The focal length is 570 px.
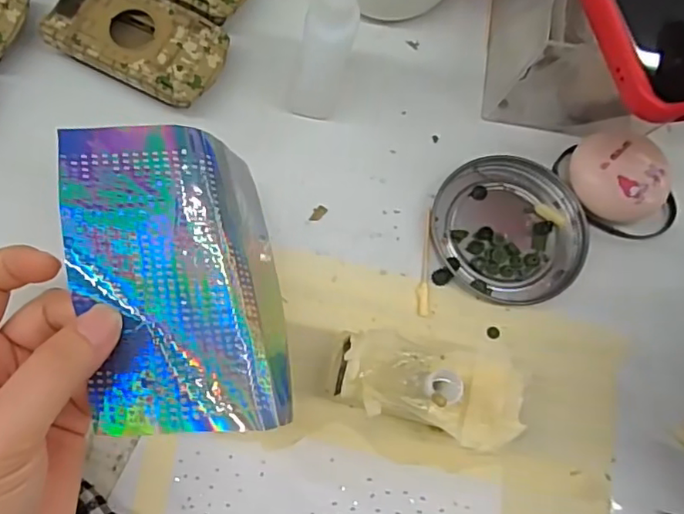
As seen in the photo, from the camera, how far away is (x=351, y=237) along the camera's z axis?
0.310 meters

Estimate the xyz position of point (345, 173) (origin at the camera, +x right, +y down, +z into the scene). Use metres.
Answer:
(-0.001, -0.046, 0.318)

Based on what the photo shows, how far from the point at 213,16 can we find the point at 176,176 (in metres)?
0.134

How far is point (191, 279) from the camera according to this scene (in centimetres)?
21.2

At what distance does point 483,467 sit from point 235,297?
0.506 feet

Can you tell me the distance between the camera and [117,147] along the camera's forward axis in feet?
0.702

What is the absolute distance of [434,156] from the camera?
1.074 ft

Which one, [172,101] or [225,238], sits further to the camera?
[172,101]

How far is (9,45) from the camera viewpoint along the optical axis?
282 millimetres

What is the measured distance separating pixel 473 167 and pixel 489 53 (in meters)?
0.073

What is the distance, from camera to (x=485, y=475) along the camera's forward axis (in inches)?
11.39

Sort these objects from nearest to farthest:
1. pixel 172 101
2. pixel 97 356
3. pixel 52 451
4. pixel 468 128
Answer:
pixel 97 356 < pixel 52 451 < pixel 172 101 < pixel 468 128

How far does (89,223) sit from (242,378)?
83mm

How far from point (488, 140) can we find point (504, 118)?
0.060 ft

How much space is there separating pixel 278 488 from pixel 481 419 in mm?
98

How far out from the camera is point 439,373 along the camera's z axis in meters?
0.249

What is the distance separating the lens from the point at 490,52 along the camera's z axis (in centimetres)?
35.3

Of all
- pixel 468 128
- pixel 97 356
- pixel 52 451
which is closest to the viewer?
pixel 97 356

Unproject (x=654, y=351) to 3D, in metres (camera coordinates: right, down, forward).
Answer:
(0.153, 0.048, 0.323)

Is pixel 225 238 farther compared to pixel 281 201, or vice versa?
pixel 281 201

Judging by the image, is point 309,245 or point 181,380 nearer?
point 181,380

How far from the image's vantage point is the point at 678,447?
1.012 feet

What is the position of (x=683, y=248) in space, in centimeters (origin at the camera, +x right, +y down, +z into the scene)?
(17.4, -0.4, 33.9)
